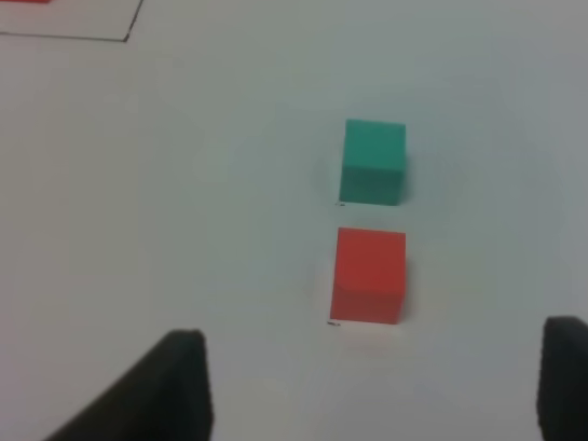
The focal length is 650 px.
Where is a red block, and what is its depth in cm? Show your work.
Location: (370, 256)
Endpoints: (366, 322), (374, 231)
Span in pixels = sqrt((374 - 366)**2 + (322 - 231)**2) = 91 px
True span ~ 5.4 cm
Depth = focal length * true span / span in pixels = 650 * 5.4 / 91 = 38.6 cm
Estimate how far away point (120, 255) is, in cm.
40.4
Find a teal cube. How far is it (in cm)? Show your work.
Location: (372, 175)
Endpoints: (370, 202), (377, 122)
Span in pixels = sqrt((377 - 370)**2 + (202 - 122)**2) = 80 px
True span ~ 5.4 cm
Depth = focal length * true span / span in pixels = 650 * 5.4 / 80 = 43.9 cm
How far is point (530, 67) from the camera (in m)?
0.548
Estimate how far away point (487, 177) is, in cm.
46.8
